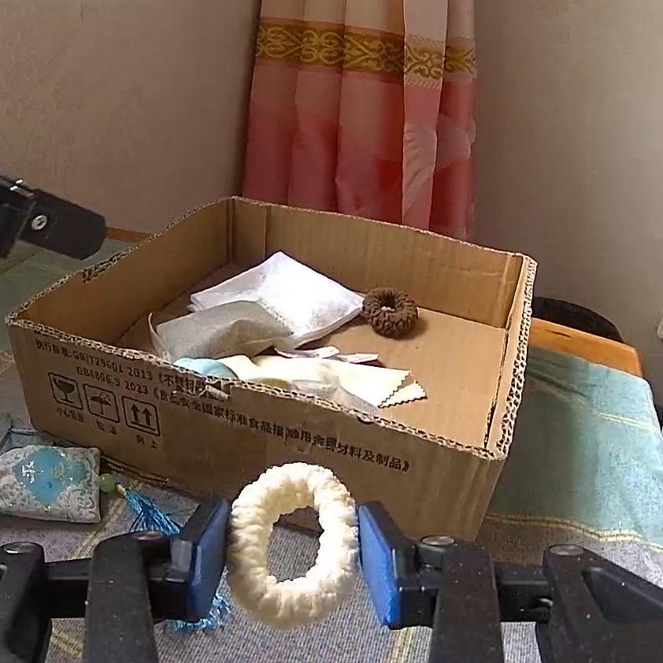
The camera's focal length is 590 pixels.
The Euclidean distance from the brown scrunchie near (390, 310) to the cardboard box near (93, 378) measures 220 mm.
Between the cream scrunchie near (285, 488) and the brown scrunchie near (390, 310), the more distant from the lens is the brown scrunchie.
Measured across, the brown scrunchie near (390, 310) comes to 41 mm.
